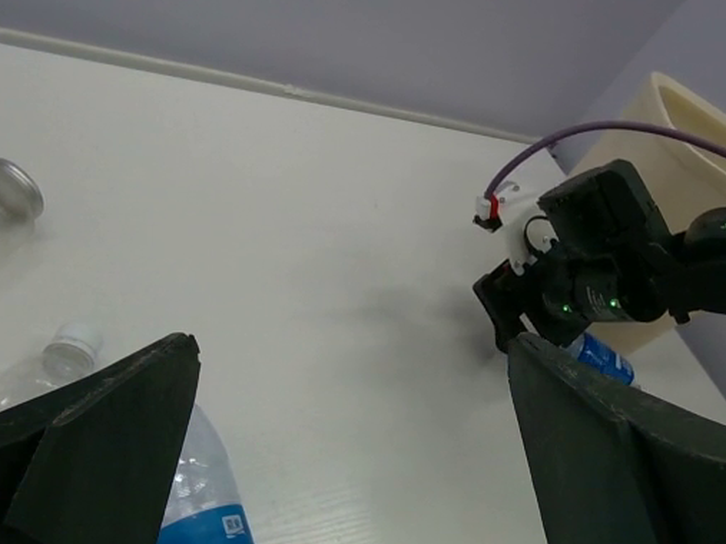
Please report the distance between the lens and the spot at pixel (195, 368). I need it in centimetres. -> Approximately 15.2 centimetres.
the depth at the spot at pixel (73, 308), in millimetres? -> Approximately 431 millimetres.
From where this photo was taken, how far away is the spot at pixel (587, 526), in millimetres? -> Approximately 95 millimetres.
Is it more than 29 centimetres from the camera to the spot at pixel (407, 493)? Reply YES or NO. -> YES.
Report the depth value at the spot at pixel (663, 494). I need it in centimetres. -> Approximately 7.0 centimetres.
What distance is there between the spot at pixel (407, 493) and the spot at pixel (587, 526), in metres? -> Approximately 0.386 metres.
